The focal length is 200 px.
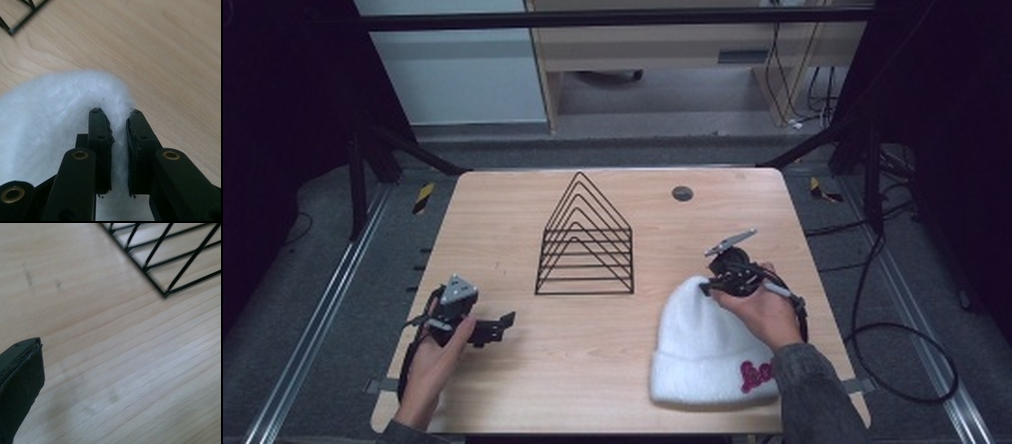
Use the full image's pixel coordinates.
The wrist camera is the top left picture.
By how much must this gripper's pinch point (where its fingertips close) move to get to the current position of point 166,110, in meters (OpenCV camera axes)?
(0.044, -0.006, 0.055)

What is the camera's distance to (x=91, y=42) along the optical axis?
182mm

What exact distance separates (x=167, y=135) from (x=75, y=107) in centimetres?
7.6

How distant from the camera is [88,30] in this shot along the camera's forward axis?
185 mm

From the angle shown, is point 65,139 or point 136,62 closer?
point 65,139

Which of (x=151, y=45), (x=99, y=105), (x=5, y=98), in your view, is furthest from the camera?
(x=151, y=45)

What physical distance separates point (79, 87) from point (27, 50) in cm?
6.4

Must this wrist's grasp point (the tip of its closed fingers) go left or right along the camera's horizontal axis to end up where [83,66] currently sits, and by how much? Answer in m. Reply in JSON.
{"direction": "left", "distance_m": 0.025}

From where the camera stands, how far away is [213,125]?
16.7 centimetres

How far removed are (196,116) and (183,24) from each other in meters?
0.089

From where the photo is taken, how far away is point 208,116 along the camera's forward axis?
0.554ft

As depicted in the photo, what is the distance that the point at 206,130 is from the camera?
0.165 meters

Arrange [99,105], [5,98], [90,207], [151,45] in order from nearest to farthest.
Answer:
[90,207] < [99,105] < [5,98] < [151,45]

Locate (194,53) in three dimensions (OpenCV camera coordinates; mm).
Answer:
(75, -51, 184)

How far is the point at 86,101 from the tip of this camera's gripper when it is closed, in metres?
0.050

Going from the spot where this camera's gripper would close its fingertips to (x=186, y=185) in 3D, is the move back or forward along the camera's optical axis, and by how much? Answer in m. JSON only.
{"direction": "back", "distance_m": 0.056}

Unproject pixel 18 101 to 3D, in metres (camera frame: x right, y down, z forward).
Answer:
(-0.077, -0.007, 0.162)

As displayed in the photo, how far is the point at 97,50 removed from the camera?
18.0 centimetres

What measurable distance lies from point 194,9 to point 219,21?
26 mm

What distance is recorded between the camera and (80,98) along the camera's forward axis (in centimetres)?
15.8

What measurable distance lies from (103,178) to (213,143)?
11.7cm

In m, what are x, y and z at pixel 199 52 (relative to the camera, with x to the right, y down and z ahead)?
(0.079, -0.053, 0.185)

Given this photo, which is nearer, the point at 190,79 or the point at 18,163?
the point at 18,163

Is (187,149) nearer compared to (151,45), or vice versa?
(187,149)

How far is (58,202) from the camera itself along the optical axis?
0.162ft

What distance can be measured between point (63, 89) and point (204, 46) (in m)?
0.133

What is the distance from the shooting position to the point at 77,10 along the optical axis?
0.626 feet
